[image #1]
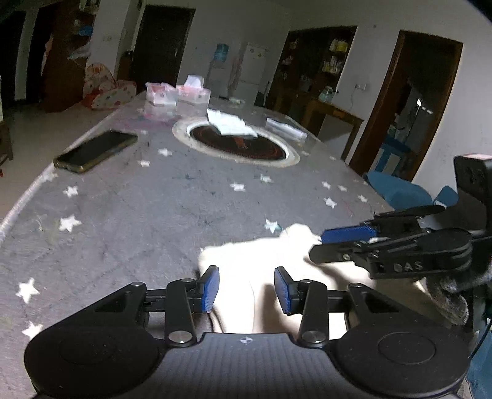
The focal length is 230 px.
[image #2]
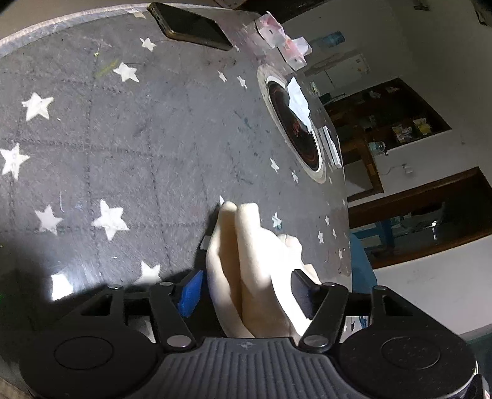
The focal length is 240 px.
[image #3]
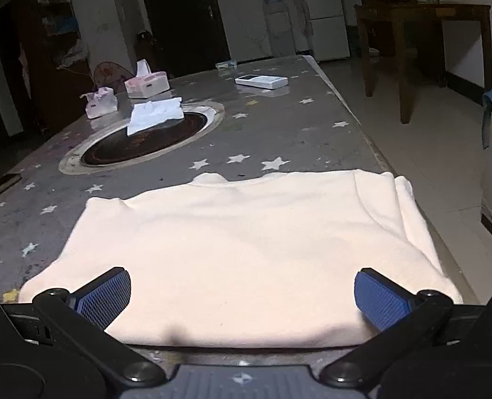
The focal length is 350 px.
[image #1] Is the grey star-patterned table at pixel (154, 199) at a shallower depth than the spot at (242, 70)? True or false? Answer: true
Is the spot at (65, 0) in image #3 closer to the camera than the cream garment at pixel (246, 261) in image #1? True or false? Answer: false
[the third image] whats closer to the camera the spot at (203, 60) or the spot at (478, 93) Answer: spot at (478, 93)
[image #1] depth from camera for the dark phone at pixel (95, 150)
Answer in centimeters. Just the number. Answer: 29.8
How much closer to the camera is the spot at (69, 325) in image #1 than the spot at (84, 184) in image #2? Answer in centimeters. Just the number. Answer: 6.8
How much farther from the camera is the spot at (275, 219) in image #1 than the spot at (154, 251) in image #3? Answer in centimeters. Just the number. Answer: 6.1
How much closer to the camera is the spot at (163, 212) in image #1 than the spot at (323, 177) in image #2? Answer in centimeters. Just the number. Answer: 31.3
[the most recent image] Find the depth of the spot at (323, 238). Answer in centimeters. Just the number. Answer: 21.4
